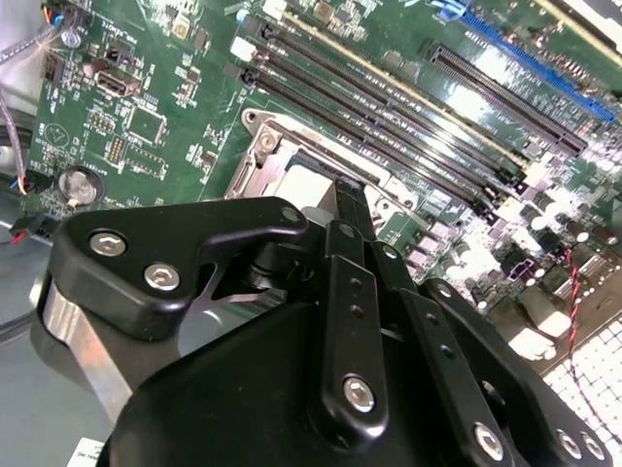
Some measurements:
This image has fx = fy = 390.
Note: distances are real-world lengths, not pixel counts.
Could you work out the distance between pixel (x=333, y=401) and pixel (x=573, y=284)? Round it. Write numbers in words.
Nineteen centimetres.
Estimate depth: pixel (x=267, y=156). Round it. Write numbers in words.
Nineteen centimetres.
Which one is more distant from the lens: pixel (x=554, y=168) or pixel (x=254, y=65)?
Pixel (x=554, y=168).
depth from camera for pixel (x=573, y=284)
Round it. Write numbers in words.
Nineteen centimetres.
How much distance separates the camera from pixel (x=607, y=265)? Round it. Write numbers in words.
Twenty-one centimetres.
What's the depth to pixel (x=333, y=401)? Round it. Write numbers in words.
Six centimetres.
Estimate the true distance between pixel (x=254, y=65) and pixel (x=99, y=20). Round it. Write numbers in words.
Seven centimetres.
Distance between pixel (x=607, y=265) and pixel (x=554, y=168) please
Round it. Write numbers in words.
Six centimetres.
